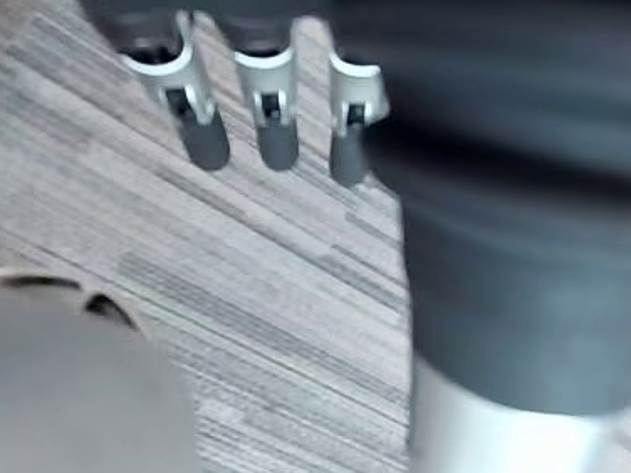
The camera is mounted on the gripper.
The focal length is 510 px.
Camera distance of point <47, 232>? (in centimeters) Roughly is fine.
Answer: About 51 cm
Need depth of point <391, 452> from the camera. (in centimeters) Roughly is fine.
Answer: About 61 cm
Next: point <187, 292> or point <348, 250>, which is closer to the camera?
Answer: Point <187, 292>
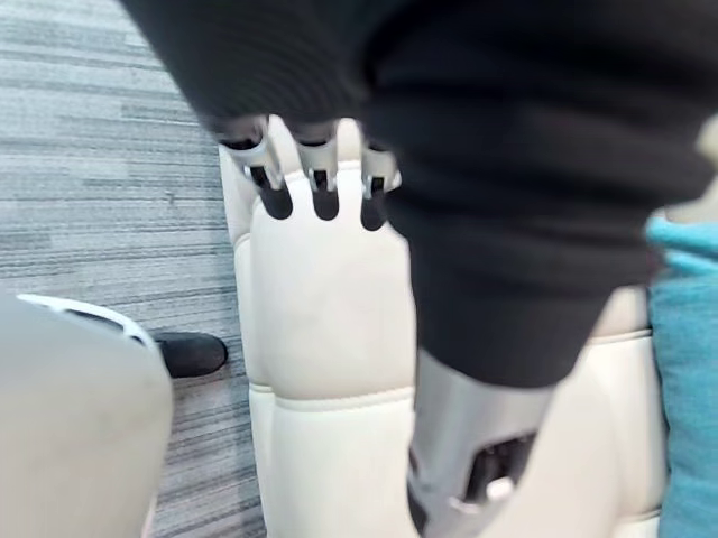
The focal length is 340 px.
Camera distance of point <369, 152>? (in centimeters) Roughly is fine.
Answer: About 13 cm
Need depth of point <490, 246> from the camera. (in centimeters) Roughly is fine.
Answer: About 5 cm
Next: point <302, 149> or point <494, 361>, which is closer to the camera?
Answer: Point <494, 361>
